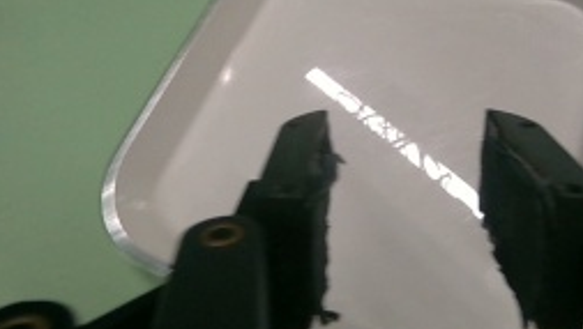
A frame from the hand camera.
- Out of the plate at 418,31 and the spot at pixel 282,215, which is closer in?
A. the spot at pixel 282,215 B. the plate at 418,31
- A
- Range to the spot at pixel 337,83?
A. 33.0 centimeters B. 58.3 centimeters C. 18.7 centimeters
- C
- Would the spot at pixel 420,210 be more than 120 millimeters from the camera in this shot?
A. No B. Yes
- B
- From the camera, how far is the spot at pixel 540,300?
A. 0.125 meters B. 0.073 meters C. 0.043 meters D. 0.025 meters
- B
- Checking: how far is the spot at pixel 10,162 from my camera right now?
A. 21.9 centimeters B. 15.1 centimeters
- A
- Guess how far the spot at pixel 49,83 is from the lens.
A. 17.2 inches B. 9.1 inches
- B
